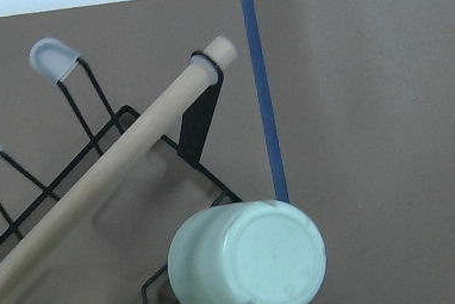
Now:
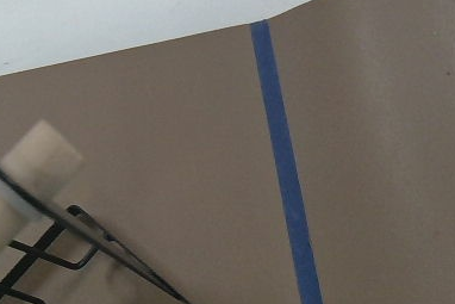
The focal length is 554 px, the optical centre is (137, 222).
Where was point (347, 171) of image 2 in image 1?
[293, 96]
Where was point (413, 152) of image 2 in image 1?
[335, 84]
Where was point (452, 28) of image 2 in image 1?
[362, 2]
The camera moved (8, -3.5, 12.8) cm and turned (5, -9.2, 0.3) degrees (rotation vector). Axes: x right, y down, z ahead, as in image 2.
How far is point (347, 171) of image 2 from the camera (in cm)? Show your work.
In image 1: (293, 96)
Lens distortion: small
Without the rotation = (293, 96) rotated by (-5, 9.2, -0.3) degrees = (390, 139)
Shift in x = 390 − 347 = 43 px
Pixels from centre = 390 − 137 = 253 px
Depth = (focal length × move right − pixels from centre × move ahead) / shift = (554 × 8 − 253 × 12.8) / 43 = (4432 − 3238.4) / 43 = 1193.6 / 43 = 27.8 cm
